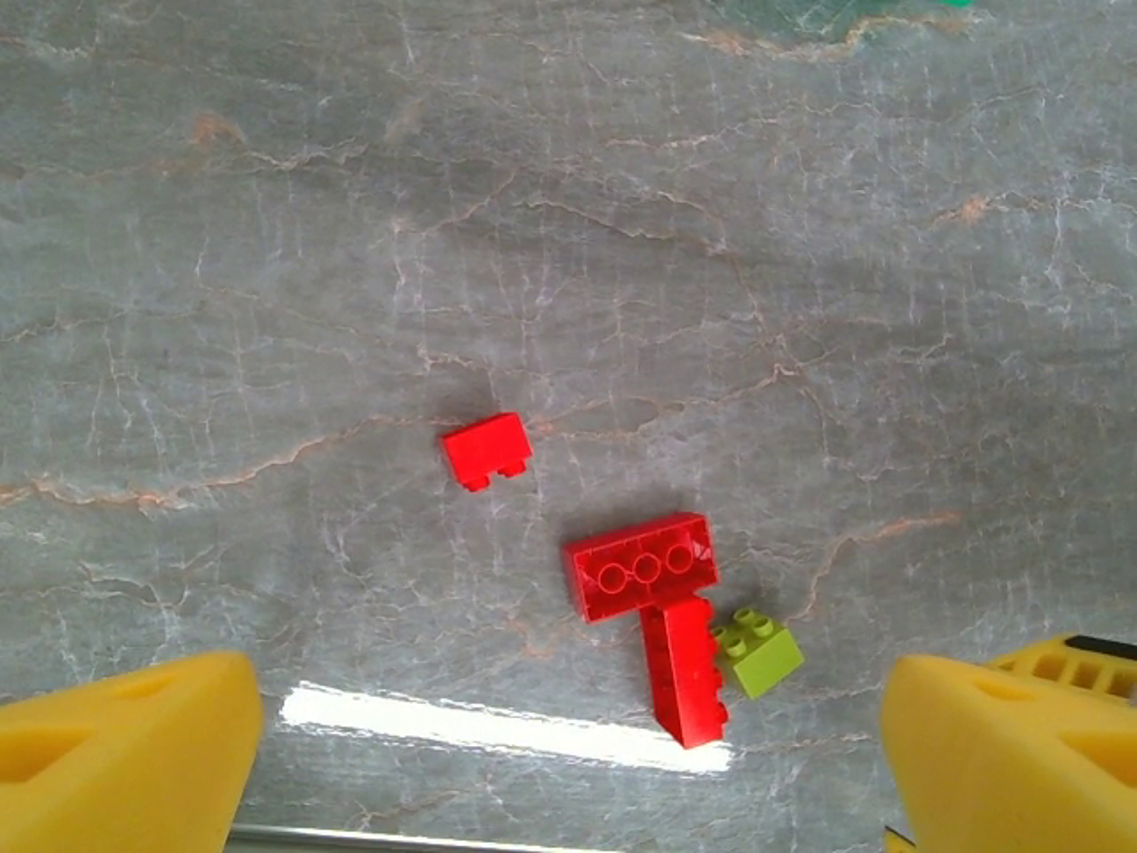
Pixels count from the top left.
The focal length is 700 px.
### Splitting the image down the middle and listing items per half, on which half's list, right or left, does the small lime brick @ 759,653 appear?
Right

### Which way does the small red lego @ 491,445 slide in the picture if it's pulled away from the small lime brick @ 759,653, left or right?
Left

